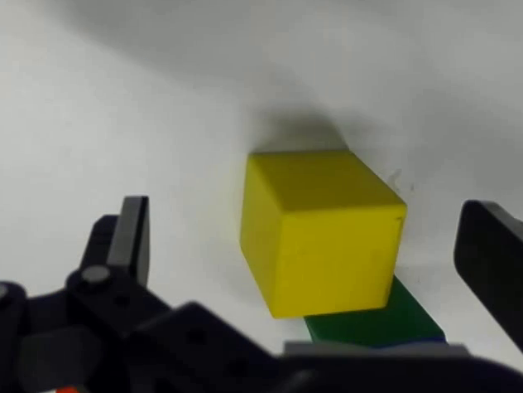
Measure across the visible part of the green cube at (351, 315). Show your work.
Physical size ≈ 5.4 cm
Opposite edges: (304, 320), (423, 308)
Size in the image = sqrt((423 - 304)^2 + (320 - 308)^2) = 120 px
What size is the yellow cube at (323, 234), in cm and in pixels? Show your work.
Physical size ≈ 6.8 cm
Opposite edges: (323, 151), (323, 313)
Size in the image = 313 - 151 = 162 px
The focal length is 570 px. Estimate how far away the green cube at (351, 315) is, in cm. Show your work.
Distance from the camera = focal length * physical size / size in the image = 570 * 5.4 / 120 = 25.6 cm
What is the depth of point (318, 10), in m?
0.23
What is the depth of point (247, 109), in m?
0.24
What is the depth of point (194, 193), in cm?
25.2
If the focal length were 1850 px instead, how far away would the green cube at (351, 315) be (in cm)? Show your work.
Distance from the camera = focal length * physical size / size in the image = 1850 * 5.4 / 120 = 83.2 cm
